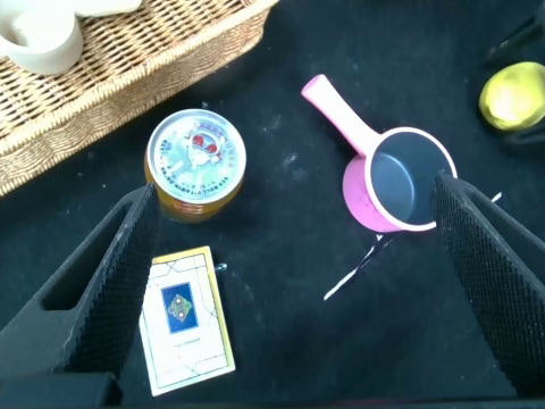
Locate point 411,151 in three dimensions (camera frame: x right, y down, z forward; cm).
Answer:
(12.5, -4.8, 33.3)

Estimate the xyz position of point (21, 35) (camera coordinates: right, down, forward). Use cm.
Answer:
(-18.5, -12.4, 26.2)

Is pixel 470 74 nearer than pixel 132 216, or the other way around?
pixel 132 216

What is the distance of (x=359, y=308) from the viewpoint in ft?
1.07

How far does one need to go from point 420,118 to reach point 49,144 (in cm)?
33.5

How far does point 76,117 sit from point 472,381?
404 mm

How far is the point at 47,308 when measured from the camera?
0.07 meters

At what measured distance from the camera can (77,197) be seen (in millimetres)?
279

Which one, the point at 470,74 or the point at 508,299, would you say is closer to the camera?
the point at 508,299

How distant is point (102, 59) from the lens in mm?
294

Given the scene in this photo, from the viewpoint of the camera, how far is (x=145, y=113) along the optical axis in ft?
0.99

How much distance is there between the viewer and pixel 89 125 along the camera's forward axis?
25.9 cm

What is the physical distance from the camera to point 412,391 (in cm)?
32.8

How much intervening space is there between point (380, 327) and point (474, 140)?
0.23m

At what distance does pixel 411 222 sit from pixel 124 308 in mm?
302

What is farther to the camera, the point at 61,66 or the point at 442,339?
the point at 442,339

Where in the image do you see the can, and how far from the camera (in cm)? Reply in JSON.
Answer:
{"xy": [198, 161], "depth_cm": 22.4}

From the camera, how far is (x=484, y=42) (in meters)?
0.42
